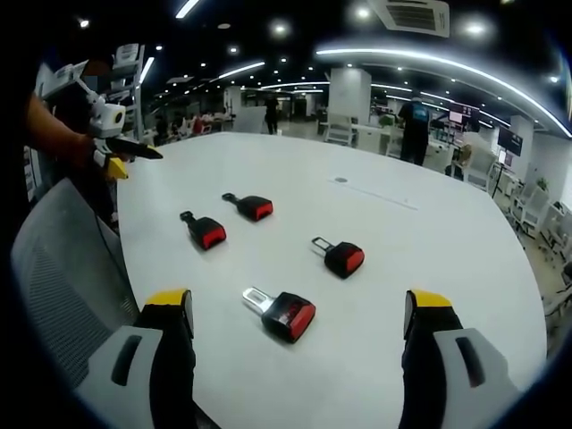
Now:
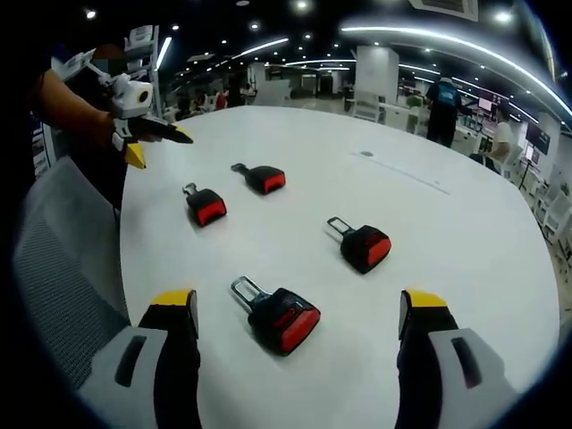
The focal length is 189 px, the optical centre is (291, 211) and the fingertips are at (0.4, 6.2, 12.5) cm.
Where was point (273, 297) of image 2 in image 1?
[278, 299]
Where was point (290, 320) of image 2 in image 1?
[295, 313]
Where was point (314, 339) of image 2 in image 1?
[312, 329]
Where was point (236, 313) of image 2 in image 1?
[249, 316]
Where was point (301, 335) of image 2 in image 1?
[303, 325]
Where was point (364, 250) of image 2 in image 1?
[343, 261]
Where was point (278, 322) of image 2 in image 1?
[285, 316]
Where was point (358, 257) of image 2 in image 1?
[339, 267]
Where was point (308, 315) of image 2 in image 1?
[307, 309]
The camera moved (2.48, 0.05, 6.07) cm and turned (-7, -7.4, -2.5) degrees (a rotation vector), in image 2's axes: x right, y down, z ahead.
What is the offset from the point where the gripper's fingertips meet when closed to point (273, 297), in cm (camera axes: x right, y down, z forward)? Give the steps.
Same point in image 1: (278, 299)
Lens distortion: small
Corrected for the turn = (278, 299) rotated by (7, 7.4, 2.5) degrees = (299, 272)
Disparity in x = 299 − 273 = 26 px
Pixels from centre = 299 − 291 = 8 px
Depth = (focal length × move right − pixels from centre × move ahead) ÷ disparity = (189 × 2.48 − 8 × 6.07) ÷ 26 = (468.72 − 48.56) ÷ 26 = 420.16 ÷ 26 = 16.2 cm
Right of the camera ≈ -1.7 cm
Down from the camera ≈ 8.0 cm
Offset = (right, down, depth) − fingertips = (-1.7, 8.0, 16.2) − (0.4, 6.2, 12.5) = (-2.1, 1.8, 3.7) cm
Between the fingers? no
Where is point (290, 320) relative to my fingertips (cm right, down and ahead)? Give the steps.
Same point in image 1: (295, 313)
Lens distortion: large, but it has little effect on this depth
Corrected for the turn = (295, 313) rotated by (7, 7.4, 2.5) degrees = (315, 286)
Disparity in y = 286 − 320 = -34 px
Pixels from centre = 286 − 211 = 75 px
Depth = (focal length × move down − pixels from centre × move ahead) ÷ disparity = (189 × 0.05 − 75 × 6.07) ÷ (-34) = (9.45 − 455.25) ÷ (-34) = -445.8 ÷ (-34) = 13.1 cm
Right of the camera ≈ -0.1 cm
Down from the camera ≈ 8.6 cm
Offset = (right, down, depth) − fingertips = (-0.1, 8.6, 13.1) − (0.4, 6.2, 12.5) = (-0.5, 2.4, 0.6) cm
Between the fingers? no
